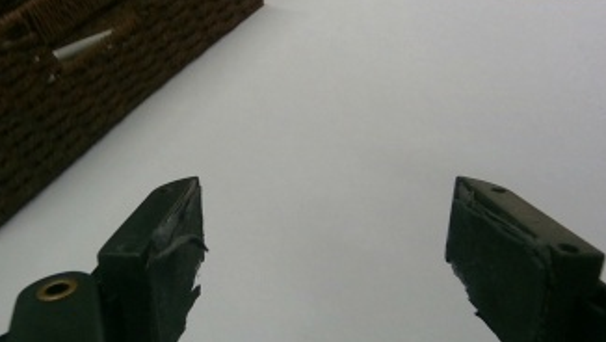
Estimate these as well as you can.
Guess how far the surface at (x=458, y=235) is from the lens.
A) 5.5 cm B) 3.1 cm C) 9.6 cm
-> C
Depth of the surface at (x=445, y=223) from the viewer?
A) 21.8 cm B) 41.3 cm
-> A
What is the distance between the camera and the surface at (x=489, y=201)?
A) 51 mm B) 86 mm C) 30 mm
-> B
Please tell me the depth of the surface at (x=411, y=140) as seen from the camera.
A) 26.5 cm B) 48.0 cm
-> A
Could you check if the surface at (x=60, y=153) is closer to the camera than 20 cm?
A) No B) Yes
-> A
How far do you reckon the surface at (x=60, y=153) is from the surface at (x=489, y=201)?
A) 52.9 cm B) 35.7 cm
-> B
